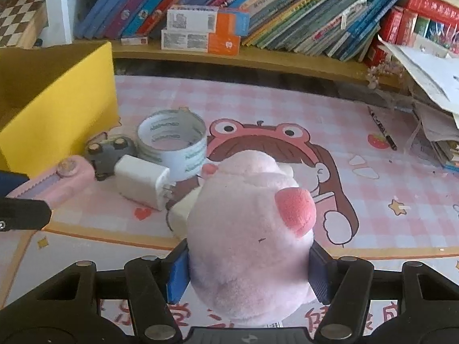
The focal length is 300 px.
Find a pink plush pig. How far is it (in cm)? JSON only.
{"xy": [253, 228], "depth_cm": 11.0}
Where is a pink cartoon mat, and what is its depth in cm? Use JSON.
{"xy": [378, 196], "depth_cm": 35.0}
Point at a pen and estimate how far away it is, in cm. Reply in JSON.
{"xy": [382, 128], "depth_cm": 46.6}
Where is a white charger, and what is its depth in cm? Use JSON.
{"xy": [141, 180], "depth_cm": 27.2}
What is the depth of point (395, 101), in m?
0.522
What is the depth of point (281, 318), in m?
0.123
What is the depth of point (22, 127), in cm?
20.4
